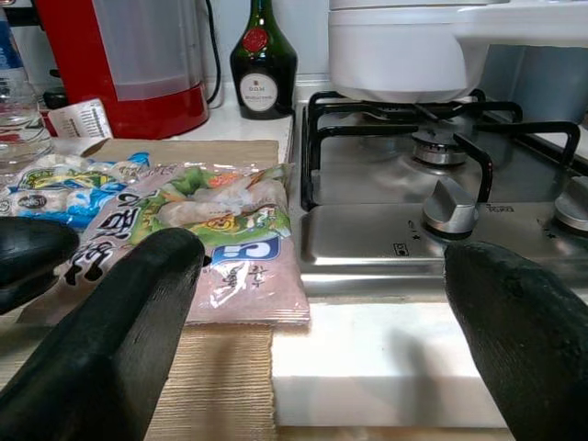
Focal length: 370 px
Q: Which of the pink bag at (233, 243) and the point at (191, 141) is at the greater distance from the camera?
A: the point at (191, 141)
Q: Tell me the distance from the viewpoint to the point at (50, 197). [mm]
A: 261mm
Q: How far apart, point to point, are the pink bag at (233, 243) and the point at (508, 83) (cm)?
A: 48.1cm
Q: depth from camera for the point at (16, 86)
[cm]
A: 32.0cm
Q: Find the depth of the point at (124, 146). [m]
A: 0.437m
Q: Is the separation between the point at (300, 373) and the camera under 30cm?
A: yes
